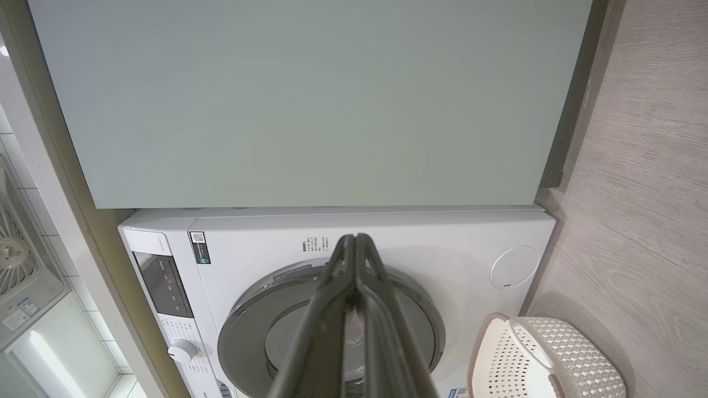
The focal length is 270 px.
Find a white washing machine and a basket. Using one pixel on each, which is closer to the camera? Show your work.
White washing machine: at (229, 263), depth ≈ 51.1 cm
Basket: at (537, 361), depth ≈ 43.4 cm
Depths: 43.4 < 51.1
Answer: basket
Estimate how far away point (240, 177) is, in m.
0.457
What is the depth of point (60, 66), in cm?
35.8
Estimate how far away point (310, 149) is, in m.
0.451
